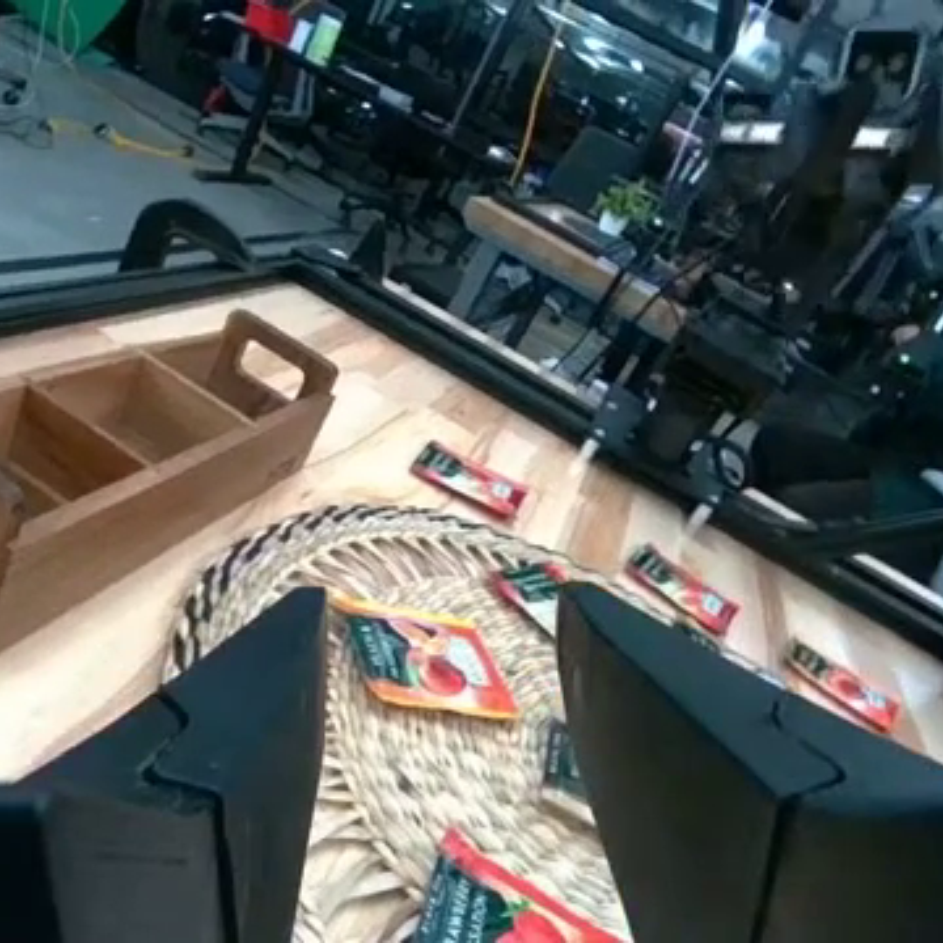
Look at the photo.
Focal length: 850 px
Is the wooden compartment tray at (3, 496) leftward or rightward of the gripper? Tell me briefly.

Left, as far as I can tell.

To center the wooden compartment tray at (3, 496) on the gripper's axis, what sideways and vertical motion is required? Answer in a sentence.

Move the gripper 4.8 inches to the left and 1.4 inches down.

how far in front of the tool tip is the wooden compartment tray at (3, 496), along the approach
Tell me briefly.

Looks like 5.5 inches.

